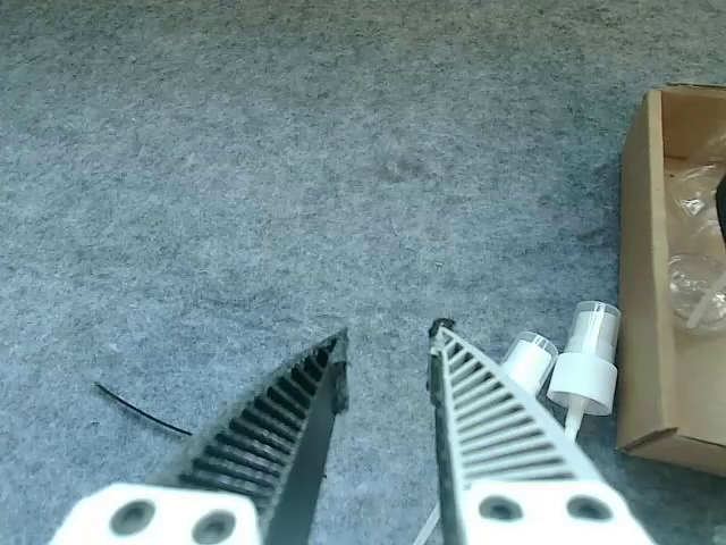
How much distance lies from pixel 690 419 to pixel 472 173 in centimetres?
14.3

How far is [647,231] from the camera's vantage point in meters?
0.20

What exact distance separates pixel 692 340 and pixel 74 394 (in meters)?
0.26

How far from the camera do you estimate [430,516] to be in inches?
7.45

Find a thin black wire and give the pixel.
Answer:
(135, 409)

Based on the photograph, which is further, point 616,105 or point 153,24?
point 153,24

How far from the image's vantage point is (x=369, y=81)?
0.981 feet

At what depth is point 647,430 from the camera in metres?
0.17

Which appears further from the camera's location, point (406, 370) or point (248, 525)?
point (406, 370)

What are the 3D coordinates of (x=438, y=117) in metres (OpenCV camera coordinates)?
(0.041, -0.084, 0.281)

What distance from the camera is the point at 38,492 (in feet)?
0.67

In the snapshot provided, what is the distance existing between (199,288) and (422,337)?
0.353 ft

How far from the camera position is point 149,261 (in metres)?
0.25

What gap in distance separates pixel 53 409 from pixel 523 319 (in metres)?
0.21

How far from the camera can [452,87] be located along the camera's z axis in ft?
0.95

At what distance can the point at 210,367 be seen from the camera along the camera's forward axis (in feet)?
0.73

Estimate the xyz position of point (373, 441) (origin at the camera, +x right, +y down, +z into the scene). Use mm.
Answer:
(4, 67, 203)

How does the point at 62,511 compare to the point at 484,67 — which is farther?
the point at 484,67
